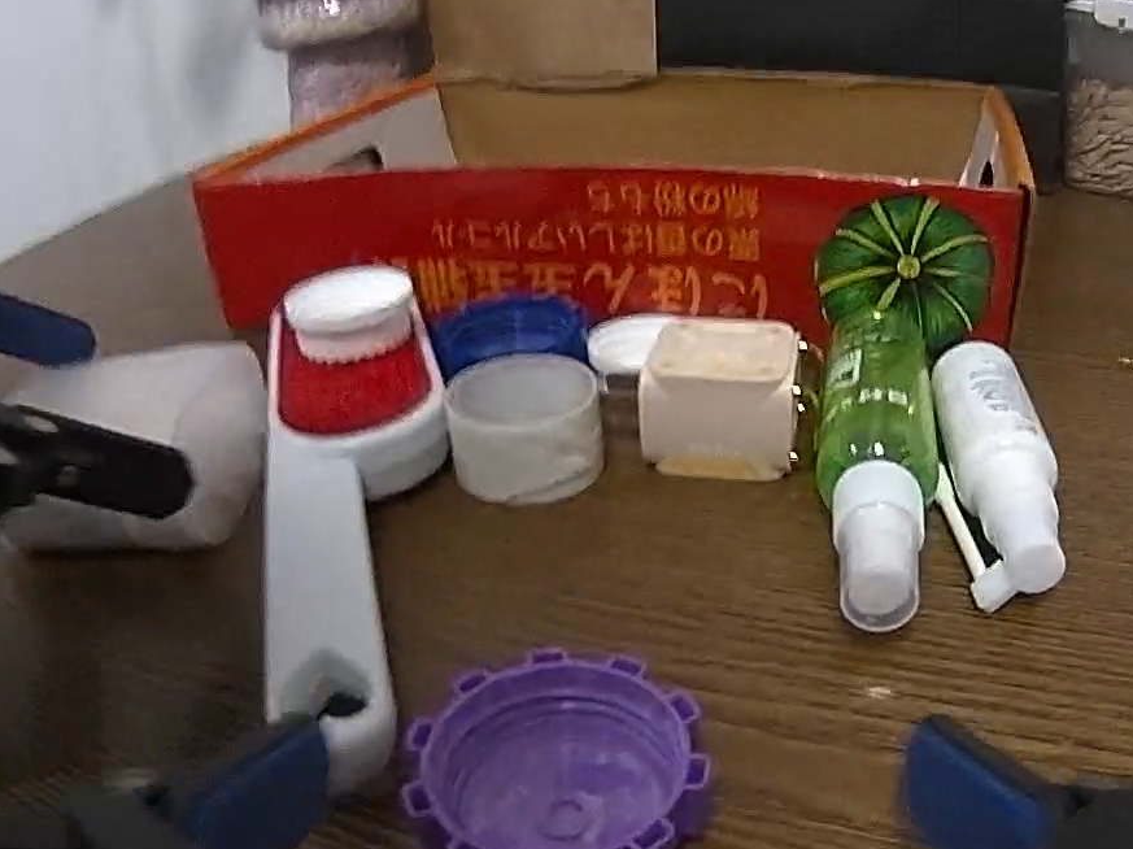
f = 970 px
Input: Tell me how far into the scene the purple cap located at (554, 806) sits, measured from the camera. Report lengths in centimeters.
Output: Depth: 16.7cm.
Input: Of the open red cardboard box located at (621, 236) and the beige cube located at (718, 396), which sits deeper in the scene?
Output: My answer is the open red cardboard box.
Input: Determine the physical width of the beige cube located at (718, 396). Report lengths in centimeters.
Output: Around 4.4cm across.
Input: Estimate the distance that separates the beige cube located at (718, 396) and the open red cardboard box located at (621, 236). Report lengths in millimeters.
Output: Around 90mm.
